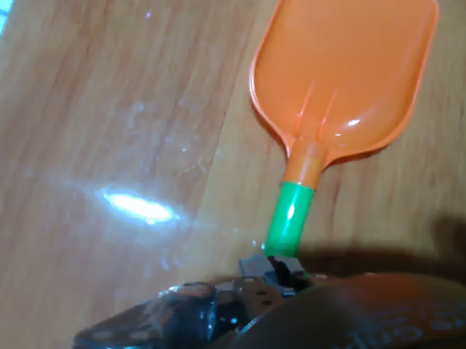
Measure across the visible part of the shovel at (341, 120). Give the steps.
Actual size ~ 8.8 cm
Endpoints: (250, 94), (396, 136)
Apparent size = sqrt((396 - 250)**2 + (136 - 94)**2) = 152 px
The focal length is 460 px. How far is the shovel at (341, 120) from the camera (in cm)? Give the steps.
Distance from the camera = focal length * actual size / apparent size = 460 * 8.8 / 152 = 26.6 cm
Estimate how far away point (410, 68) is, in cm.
28.5
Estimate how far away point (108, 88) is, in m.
0.306
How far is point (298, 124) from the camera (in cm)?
27.9
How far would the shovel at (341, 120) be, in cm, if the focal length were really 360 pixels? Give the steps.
Distance from the camera = focal length * actual size / apparent size = 360 * 8.8 / 152 = 20.8 cm
